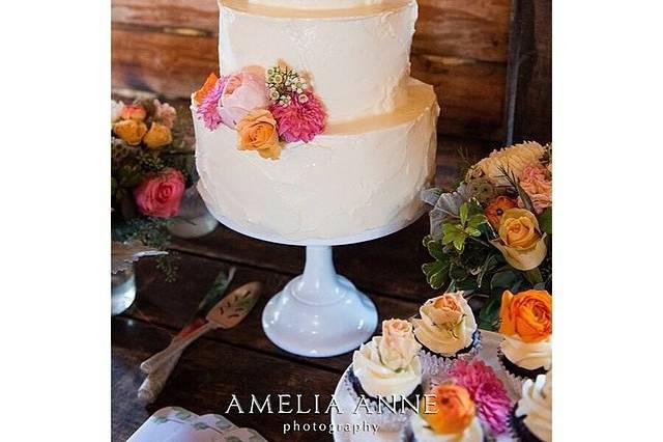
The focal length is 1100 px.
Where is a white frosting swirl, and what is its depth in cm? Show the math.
Pixel: (384, 375)
Edges: (352, 358), (415, 387)
Size in pixels = sqrt((415 - 352)**2 + (387 - 358)**2) = 69 px
True size ~ 6.6 cm
Depth = focal length * true size / size in pixels = 1100 * 6.6 / 69 = 105.2 cm
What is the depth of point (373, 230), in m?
1.21
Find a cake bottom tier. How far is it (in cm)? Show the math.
Pixel: (324, 175)
Edges: (204, 198), (434, 155)
Size in pixels = sqrt((434 - 204)**2 + (198 - 155)**2) = 234 px
True size ~ 25.3 cm
Depth = focal length * true size / size in pixels = 1100 * 25.3 / 234 = 118.9 cm
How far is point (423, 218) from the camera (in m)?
1.24
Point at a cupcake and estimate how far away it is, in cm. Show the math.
Pixel: (386, 376)
Edges: (380, 429), (396, 320)
Size in pixels = sqrt((396 - 380)**2 + (429 - 320)**2) = 110 px
True size ~ 10.4 cm
Depth = focal length * true size / size in pixels = 1100 * 10.4 / 110 = 104.0 cm
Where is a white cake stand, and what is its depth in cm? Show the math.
Pixel: (320, 299)
Edges: (314, 357), (326, 241)
Size in pixels = sqrt((326 - 314)**2 + (357 - 241)**2) = 117 px
True size ~ 14.1 cm
Depth = focal length * true size / size in pixels = 1100 * 14.1 / 117 = 132.6 cm
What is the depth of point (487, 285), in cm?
115.0
